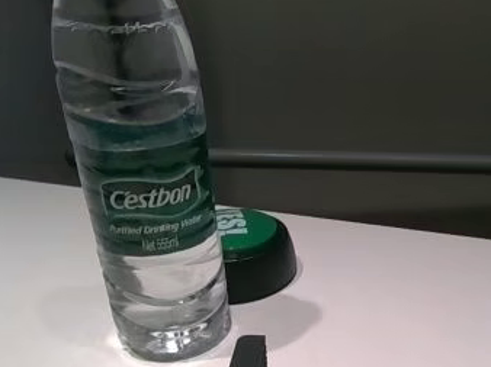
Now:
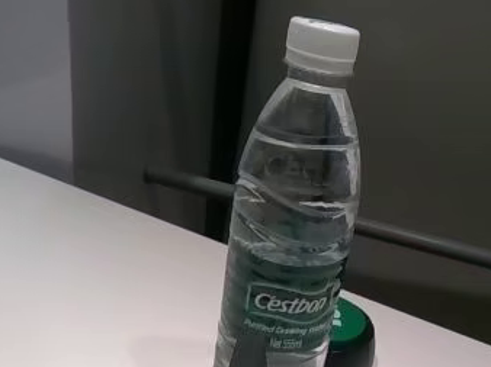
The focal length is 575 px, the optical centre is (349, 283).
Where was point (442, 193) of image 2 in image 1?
[377, 113]
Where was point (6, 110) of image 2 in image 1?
out of view
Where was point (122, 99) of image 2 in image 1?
[13, 79]
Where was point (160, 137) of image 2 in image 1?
hidden
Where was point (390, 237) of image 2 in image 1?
[325, 163]
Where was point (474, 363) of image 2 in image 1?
[408, 250]
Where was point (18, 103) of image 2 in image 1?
out of view
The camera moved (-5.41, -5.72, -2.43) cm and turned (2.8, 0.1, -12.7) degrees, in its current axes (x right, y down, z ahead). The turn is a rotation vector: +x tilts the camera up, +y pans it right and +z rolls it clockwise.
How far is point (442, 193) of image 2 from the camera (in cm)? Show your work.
Match in image 1: (377, 113)
Lens distortion: small
Without the rotation = (377, 113) rotated by (-2.8, -0.1, 12.7) degrees = (409, 153)
Disparity in y = 153 - 193 = -40 px
Pixels from centre = 153 - 283 = -130 px
Depth = (focal length × move down - pixels from centre × move ahead) / disparity = (575 × (-5.72) - (-130) × (-2.43)) / (-40) = (-3289 - 315.9) / (-40) = -3604.9 / (-40) = 90.1 cm
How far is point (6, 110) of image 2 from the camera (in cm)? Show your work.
Match in image 1: out of view, so can't triangulate
Depth ≈ 62.2 cm
